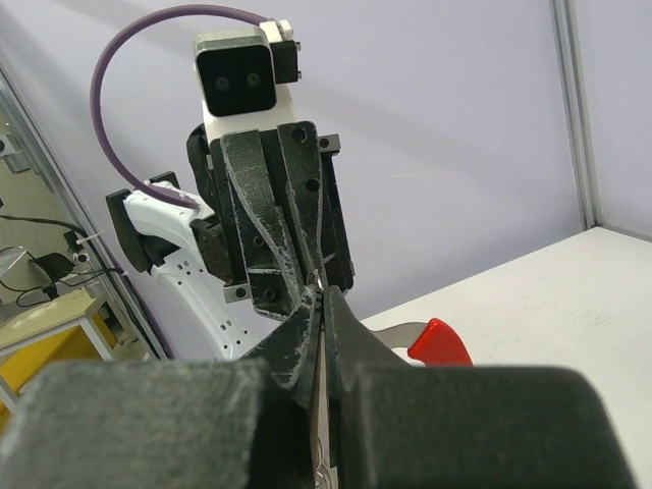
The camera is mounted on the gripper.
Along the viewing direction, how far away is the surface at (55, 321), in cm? About 187.2 cm.
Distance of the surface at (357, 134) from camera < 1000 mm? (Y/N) Y
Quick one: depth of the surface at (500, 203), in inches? 34.7 in or so.
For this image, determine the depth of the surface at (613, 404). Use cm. Close to 47.2 cm.
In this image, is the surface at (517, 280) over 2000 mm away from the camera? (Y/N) N
